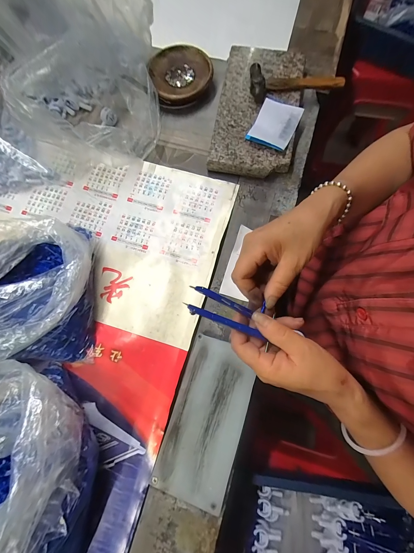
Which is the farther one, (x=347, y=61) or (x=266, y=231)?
(x=347, y=61)

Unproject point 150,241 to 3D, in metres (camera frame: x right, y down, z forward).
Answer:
(-0.090, -0.056, 0.380)

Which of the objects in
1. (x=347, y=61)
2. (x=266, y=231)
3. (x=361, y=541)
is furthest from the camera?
(x=347, y=61)

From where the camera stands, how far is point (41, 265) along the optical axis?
36.8 cm

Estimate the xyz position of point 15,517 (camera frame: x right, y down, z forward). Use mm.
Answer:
(-177, 222, 220)

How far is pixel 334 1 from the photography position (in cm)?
47.6

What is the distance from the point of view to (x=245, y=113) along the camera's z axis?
1.308 ft

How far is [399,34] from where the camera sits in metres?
0.556

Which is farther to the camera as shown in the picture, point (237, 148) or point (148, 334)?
point (237, 148)

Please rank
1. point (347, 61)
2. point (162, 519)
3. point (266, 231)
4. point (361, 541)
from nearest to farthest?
point (266, 231), point (162, 519), point (361, 541), point (347, 61)

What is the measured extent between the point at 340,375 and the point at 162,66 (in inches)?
22.16

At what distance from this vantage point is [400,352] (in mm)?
210

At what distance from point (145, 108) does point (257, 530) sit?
75.7 centimetres

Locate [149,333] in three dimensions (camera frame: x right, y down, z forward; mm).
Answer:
(-84, 84, 349)

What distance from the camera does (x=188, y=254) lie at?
37.2 cm

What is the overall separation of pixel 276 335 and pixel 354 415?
0.359ft

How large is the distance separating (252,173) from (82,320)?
0.338m

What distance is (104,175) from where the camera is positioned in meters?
0.411

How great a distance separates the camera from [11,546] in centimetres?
21.4

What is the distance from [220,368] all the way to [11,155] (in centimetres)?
45.6

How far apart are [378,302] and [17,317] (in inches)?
16.01

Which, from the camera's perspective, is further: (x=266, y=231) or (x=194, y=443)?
(x=194, y=443)

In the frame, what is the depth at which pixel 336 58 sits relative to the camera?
17.82 inches
